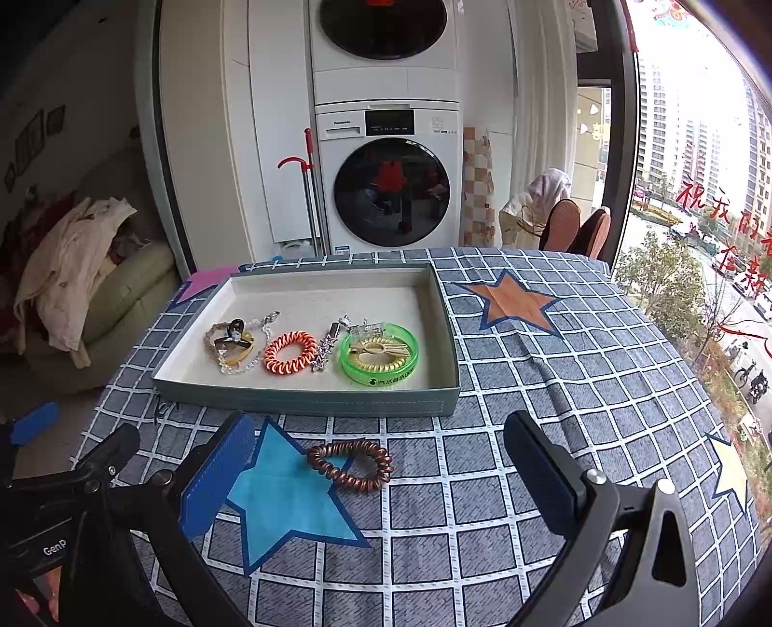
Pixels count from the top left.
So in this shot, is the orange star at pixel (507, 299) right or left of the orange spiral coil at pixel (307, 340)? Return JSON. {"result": "right"}
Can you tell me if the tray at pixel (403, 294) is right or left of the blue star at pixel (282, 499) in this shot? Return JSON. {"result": "right"}
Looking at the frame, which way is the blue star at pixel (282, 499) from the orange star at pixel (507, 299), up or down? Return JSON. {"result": "down"}
